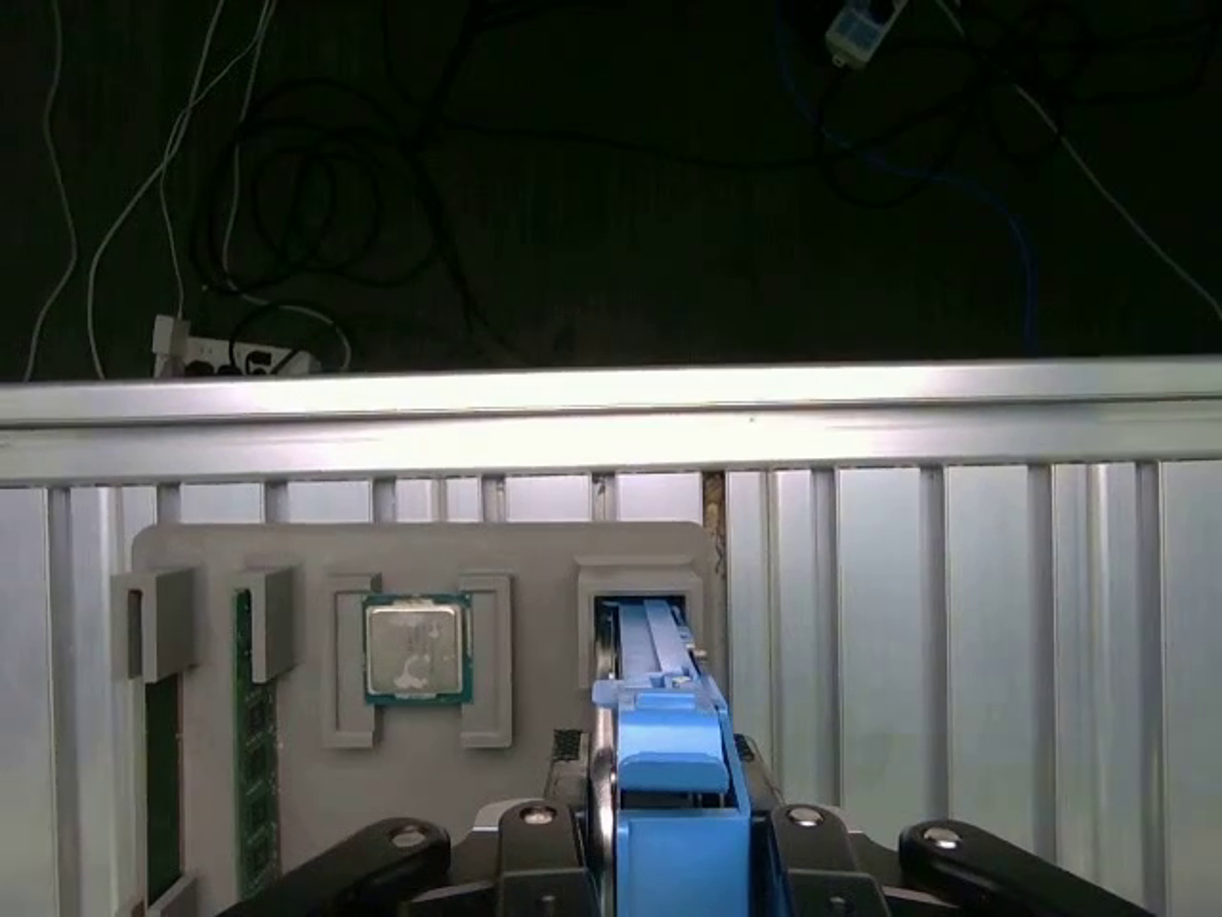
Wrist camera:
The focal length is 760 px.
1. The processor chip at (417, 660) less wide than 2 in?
Yep.
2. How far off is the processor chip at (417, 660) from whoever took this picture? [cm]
About 25 cm.
